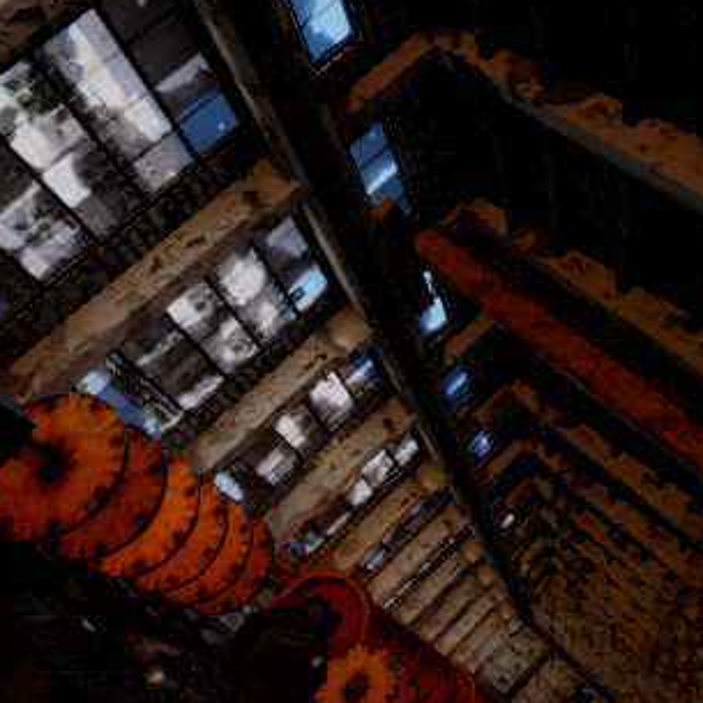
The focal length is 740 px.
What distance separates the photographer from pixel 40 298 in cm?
1232

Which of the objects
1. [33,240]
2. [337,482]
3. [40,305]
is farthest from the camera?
[33,240]

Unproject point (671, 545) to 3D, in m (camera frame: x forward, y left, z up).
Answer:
(24.54, -11.52, -6.97)

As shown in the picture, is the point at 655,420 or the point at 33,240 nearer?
the point at 655,420

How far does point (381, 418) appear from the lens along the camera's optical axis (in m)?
20.4

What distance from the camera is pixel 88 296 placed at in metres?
12.8

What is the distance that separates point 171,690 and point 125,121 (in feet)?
93.8

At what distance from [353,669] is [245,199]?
31.1ft

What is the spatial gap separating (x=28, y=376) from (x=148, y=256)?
266cm

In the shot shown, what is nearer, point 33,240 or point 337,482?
point 337,482

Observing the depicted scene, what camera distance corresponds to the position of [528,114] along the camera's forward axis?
41.8 ft

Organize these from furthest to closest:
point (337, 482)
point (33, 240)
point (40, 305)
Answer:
point (33, 240) > point (337, 482) > point (40, 305)

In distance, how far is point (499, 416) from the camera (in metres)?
26.2

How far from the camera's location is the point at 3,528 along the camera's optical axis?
9.26 m

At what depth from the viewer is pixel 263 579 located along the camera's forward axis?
12695 mm

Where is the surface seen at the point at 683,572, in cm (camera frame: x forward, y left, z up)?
(2394, -1171, -782)

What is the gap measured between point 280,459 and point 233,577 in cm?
4279

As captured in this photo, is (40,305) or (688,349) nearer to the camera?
(40,305)

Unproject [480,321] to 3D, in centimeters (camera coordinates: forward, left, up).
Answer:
(2102, -378, 78)

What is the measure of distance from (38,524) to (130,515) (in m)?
1.12

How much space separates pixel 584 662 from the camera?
43.4 m

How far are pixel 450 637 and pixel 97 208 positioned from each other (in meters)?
27.1

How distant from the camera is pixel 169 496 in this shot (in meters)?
10.9
